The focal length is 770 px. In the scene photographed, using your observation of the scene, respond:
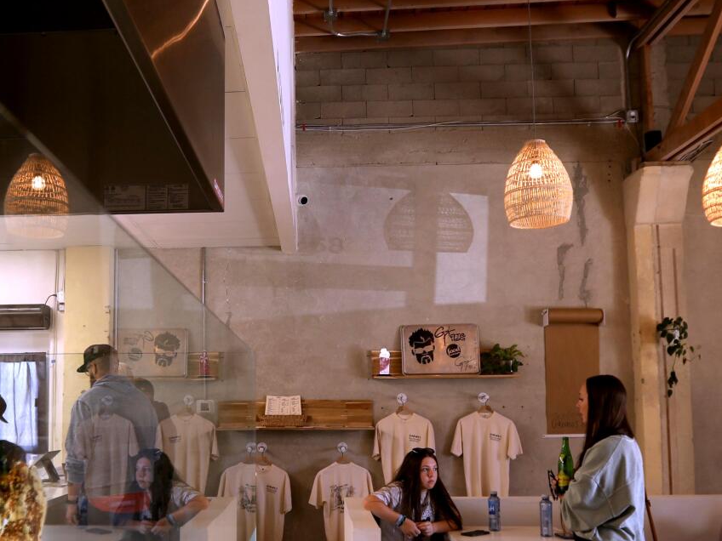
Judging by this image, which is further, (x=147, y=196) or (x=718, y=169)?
(x=718, y=169)

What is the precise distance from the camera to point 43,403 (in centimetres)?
53

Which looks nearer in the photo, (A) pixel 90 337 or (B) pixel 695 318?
(A) pixel 90 337

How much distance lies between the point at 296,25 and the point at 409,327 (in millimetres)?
2695

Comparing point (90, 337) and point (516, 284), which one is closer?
point (90, 337)

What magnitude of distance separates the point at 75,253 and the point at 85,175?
0.42 metres

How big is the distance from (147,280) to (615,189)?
683 centimetres

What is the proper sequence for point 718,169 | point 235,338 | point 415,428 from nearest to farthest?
point 235,338 < point 718,169 < point 415,428

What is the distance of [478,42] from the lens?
7288mm

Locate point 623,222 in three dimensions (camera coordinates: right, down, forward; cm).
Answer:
(220, -38, 717)

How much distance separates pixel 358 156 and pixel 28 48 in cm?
640

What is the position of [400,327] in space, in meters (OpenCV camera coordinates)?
(0.31, 0.52, 6.87)

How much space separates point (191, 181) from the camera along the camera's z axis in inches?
59.1

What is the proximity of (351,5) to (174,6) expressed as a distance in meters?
5.46

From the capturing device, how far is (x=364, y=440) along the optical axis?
6672mm

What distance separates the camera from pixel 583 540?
3512 millimetres

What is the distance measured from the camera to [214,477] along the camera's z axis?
1.27m

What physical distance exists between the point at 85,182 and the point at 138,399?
1.14ft

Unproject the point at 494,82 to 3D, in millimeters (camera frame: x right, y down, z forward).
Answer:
(1120, -1628, 7316)

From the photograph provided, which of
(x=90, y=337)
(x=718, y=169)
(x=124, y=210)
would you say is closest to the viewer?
(x=90, y=337)

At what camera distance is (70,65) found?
873mm

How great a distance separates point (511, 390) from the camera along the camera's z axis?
682 centimetres

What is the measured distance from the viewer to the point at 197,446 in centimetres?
112
